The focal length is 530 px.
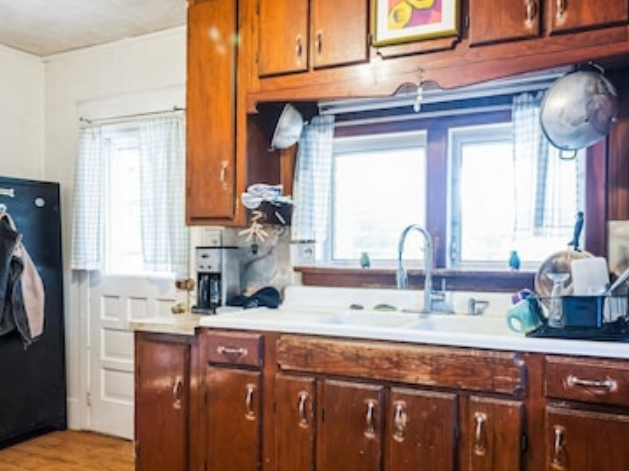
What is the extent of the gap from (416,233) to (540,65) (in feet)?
3.10

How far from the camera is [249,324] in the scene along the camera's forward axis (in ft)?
7.45

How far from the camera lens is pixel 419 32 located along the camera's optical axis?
2160 millimetres

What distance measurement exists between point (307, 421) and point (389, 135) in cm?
141

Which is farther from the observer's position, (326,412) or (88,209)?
(88,209)

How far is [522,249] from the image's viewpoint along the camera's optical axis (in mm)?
2287

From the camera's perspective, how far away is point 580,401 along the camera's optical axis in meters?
1.63

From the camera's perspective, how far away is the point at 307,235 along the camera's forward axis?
2777mm

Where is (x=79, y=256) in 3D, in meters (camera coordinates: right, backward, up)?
(-1.48, -3.62, -0.14)

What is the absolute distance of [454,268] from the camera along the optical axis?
2426mm

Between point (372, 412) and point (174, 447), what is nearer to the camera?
point (372, 412)

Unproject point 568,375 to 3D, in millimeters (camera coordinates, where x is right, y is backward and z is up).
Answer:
(829, -1646, -456)

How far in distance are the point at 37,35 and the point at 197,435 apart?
8.83 ft

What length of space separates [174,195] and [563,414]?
2453 millimetres

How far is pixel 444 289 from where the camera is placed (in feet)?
7.88

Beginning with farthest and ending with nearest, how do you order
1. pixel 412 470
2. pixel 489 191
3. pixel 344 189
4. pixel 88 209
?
pixel 88 209 > pixel 344 189 > pixel 489 191 > pixel 412 470

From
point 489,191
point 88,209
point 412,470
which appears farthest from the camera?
point 88,209

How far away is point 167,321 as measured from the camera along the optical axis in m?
2.57

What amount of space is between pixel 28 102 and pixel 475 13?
3.14 meters

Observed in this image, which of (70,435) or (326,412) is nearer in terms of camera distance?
(326,412)

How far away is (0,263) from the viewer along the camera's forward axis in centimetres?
326

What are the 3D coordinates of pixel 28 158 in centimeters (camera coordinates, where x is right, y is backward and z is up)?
(-191, -389, 52)

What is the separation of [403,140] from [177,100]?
1466mm
